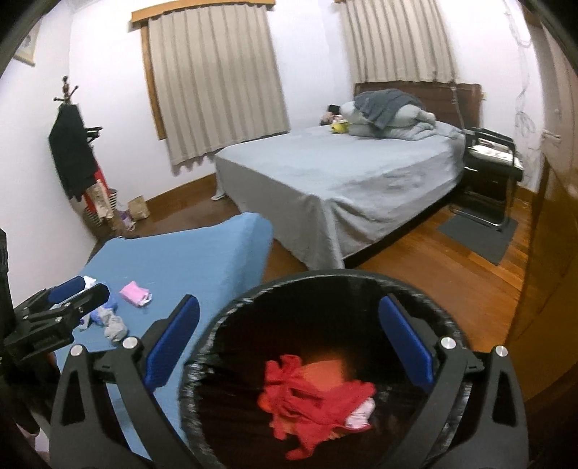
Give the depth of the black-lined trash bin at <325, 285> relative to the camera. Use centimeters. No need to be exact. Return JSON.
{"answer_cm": 32}

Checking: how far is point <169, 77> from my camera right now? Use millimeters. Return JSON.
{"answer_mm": 1676}

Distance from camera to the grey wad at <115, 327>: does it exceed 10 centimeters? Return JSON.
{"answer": true}

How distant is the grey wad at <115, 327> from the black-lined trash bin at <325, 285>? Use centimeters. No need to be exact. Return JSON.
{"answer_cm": 36}

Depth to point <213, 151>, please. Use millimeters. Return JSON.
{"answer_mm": 2366}

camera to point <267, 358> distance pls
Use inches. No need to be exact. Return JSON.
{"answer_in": 13}

